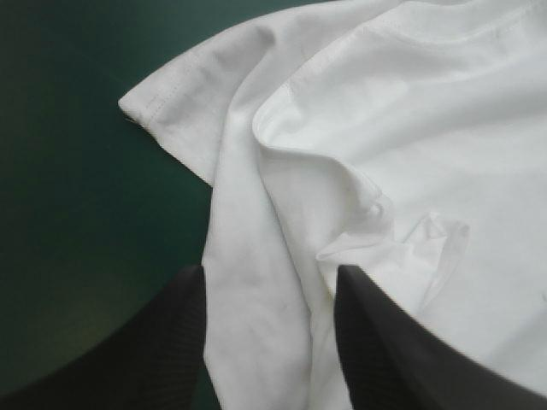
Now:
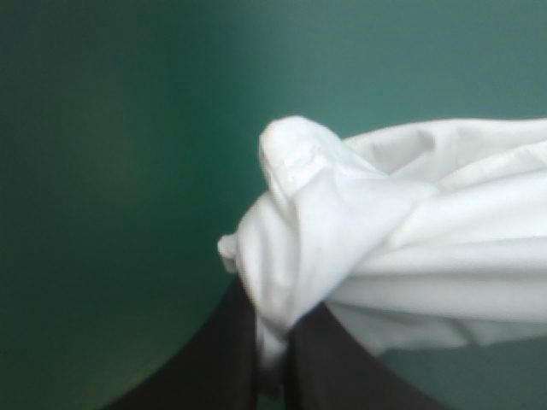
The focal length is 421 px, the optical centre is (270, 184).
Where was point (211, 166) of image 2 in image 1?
[33, 97]
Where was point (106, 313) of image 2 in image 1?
out of view
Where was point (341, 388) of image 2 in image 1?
on the gripper
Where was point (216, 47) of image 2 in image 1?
out of view
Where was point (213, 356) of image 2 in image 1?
on the gripper
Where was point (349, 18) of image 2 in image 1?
out of view
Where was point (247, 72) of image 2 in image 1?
out of view
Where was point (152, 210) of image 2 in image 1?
out of view
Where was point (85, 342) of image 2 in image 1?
out of view
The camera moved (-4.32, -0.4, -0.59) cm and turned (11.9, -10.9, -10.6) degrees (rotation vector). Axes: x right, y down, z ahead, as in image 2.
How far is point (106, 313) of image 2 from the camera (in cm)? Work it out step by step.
Match in image 1: out of view, so can't triangulate
Depth by eye ≈ 27.3 cm
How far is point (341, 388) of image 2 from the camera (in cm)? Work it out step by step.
Match in image 1: it moves with the camera, so can't triangulate
Depth by eye ≈ 6.3 cm
